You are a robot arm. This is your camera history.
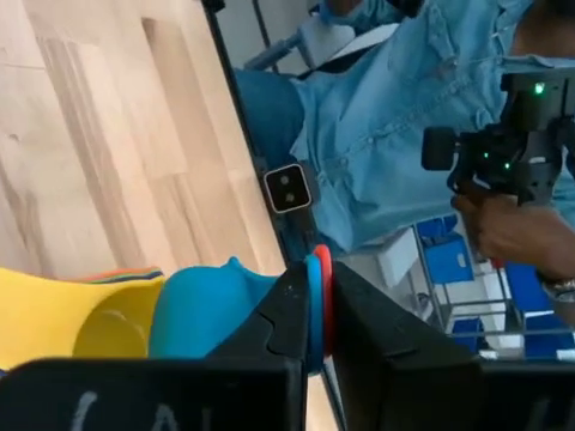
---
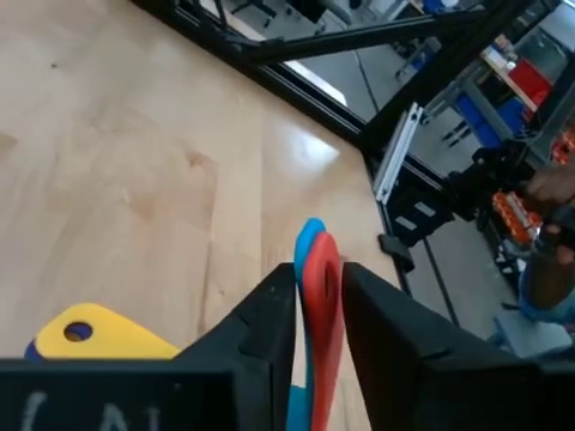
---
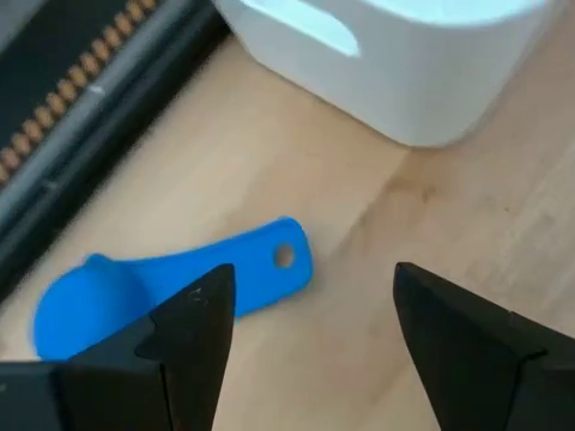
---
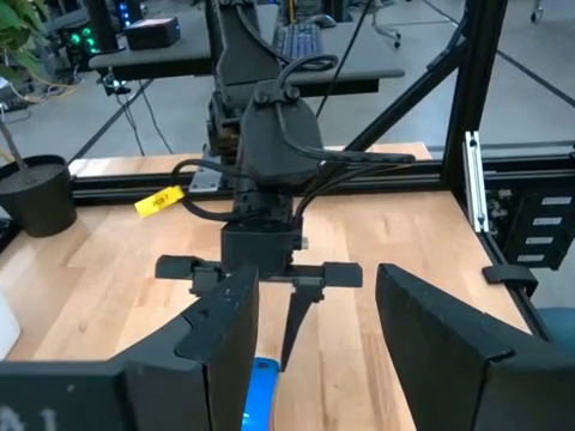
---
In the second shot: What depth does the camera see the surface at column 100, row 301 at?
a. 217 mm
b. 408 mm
a
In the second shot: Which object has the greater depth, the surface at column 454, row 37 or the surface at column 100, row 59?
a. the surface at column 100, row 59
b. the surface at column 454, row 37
b
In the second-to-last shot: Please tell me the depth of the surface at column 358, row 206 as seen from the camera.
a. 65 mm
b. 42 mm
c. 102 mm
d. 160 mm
d
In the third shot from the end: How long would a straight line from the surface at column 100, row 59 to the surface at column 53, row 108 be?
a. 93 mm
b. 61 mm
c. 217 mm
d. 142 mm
a
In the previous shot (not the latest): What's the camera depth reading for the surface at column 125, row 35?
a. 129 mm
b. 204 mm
b
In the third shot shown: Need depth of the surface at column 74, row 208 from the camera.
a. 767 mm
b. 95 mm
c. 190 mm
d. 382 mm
c
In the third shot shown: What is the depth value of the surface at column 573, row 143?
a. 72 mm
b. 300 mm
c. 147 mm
c
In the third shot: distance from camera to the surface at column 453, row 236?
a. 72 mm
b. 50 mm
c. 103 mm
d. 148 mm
d
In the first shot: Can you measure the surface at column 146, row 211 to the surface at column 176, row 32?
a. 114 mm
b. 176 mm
b
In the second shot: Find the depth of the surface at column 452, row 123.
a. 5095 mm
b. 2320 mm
a
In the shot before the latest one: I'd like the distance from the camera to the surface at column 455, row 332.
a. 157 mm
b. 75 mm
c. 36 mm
b
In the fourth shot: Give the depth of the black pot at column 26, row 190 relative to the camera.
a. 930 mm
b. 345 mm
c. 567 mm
c
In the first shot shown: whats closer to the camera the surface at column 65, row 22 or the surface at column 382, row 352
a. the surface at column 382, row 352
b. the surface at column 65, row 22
a
